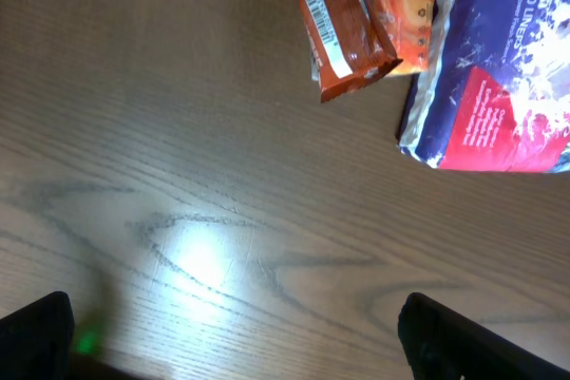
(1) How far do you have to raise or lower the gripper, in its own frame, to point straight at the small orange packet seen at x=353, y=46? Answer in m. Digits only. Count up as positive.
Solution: +0.060
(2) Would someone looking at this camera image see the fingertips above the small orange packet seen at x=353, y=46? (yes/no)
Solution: no
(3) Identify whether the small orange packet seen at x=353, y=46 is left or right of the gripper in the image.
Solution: right
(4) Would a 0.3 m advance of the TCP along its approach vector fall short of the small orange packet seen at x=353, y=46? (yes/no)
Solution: no
